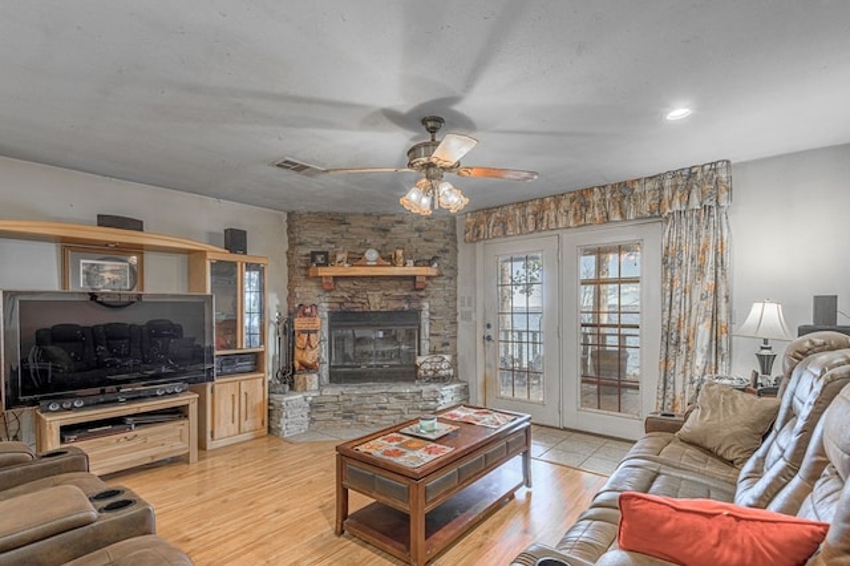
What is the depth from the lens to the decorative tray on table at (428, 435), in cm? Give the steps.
Opposite edges: (399, 431), (457, 429)
True size across the view: about 37.9 cm
Apparent size = sqrt((457 - 399)^2 + (431 - 429)^2) = 58 px
Focal length: about 420 px
Distance from the camera = focal length * true size / apparent size = 420 * 37.9 / 58 = 274.4 cm
